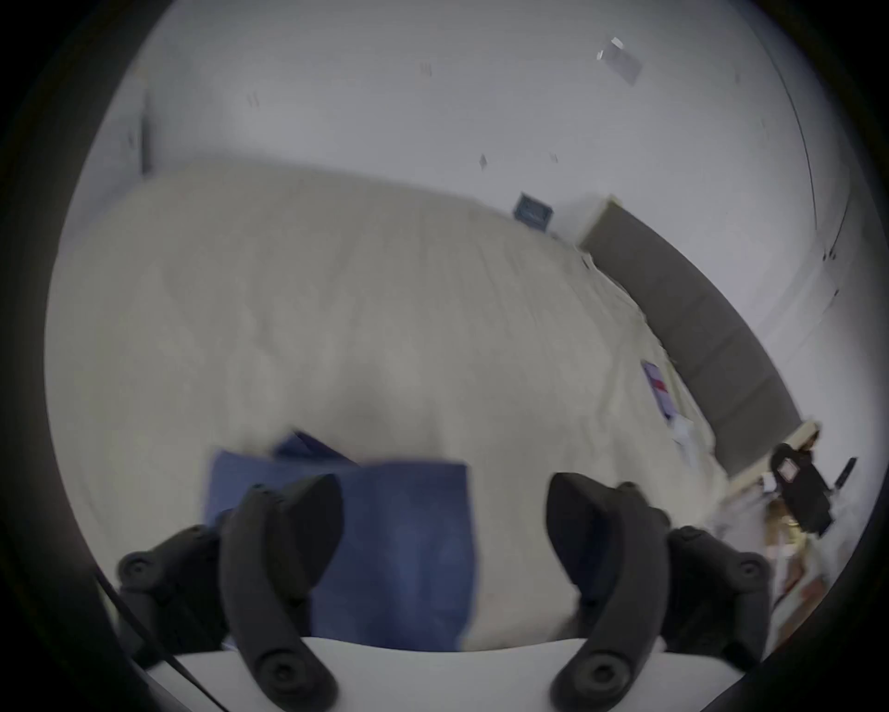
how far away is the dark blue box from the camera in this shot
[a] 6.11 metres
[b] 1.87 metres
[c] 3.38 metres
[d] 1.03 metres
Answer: d
